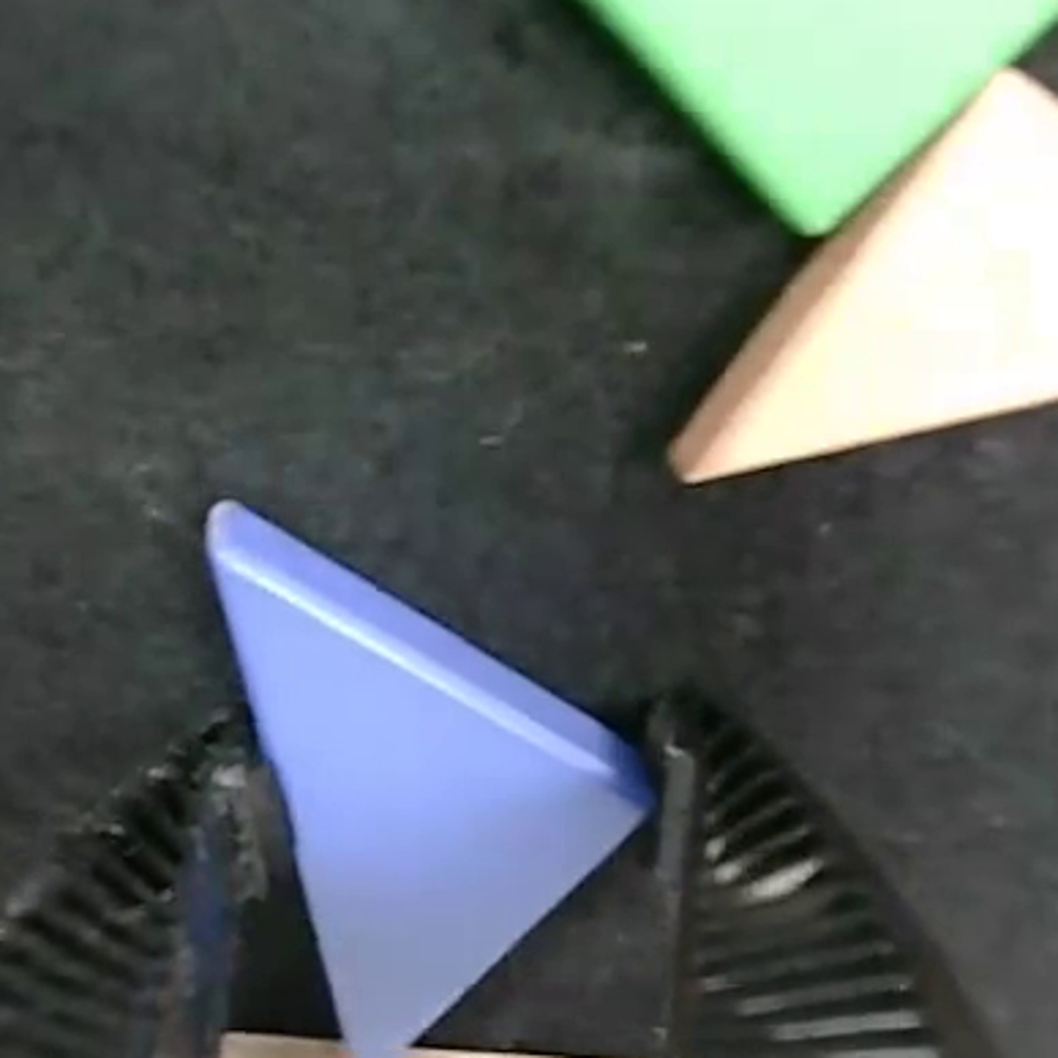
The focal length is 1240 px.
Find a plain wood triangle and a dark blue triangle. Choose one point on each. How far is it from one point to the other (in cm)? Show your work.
Plain wood triangle: pixel (1007, 276), depth ≈ 9.8 cm
Dark blue triangle: pixel (404, 756), depth ≈ 12.4 cm
Difference across the image ≈ 6.3 cm
Depth difference = 12.4 − 9.8 = 2.6 cm
Straight-line distance = √(difference across the image² + depth difference²) = √(6.3² + 2.6²) = 6.8 cm
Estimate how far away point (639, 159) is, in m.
0.102
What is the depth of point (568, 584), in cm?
11.9
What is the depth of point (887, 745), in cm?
12.9
